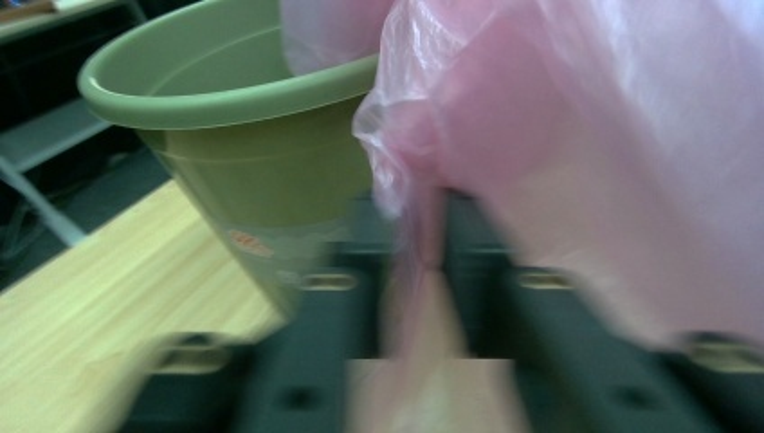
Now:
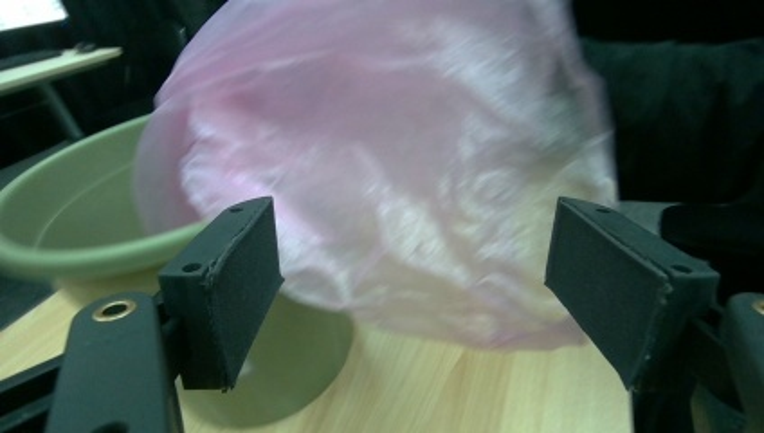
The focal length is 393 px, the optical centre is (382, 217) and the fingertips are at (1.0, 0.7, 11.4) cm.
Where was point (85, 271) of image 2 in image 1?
[220, 118]
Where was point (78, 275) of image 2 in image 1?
[206, 126]
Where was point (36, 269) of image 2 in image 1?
[148, 117]
